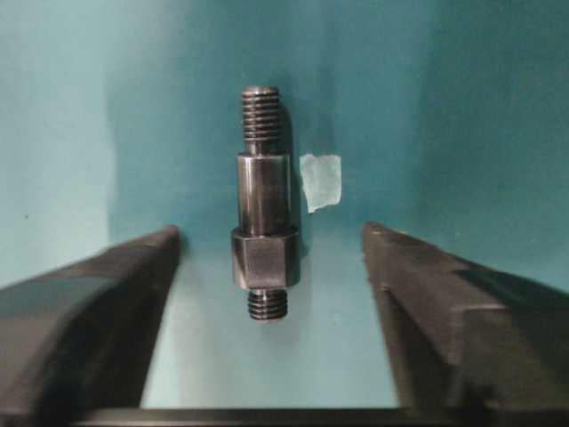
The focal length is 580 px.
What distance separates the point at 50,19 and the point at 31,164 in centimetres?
4.0

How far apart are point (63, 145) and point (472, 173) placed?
11.5 cm

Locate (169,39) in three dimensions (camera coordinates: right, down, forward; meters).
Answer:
(-0.030, -0.048, 0.153)

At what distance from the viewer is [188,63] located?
15.5 cm

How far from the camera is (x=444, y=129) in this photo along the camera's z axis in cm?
15.9

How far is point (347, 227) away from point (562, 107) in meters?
0.067

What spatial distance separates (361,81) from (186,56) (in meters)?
0.047

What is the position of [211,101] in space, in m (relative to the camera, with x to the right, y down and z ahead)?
(-0.019, -0.033, 0.158)

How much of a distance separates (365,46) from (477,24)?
2.9 centimetres

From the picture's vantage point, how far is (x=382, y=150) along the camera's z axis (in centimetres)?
16.1

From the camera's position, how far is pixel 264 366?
184 mm

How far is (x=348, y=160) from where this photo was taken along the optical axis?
0.160m

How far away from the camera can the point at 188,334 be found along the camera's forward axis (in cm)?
17.8

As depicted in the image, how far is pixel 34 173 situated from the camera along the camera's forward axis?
163mm

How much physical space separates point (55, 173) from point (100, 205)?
0.015m

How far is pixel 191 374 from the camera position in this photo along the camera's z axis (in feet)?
0.604

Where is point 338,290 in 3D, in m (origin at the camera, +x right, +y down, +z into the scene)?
(0.017, 0.021, 0.174)

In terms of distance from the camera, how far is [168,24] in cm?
15.2
